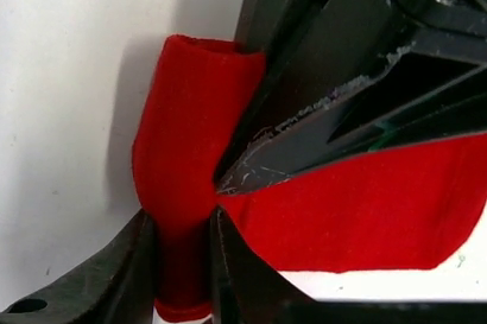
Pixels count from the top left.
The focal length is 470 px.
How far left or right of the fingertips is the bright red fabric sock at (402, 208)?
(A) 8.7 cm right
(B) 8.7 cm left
(A) 8.7 cm right
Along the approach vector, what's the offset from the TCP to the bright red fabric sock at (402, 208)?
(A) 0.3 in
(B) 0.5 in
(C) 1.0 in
(C) 1.0 in
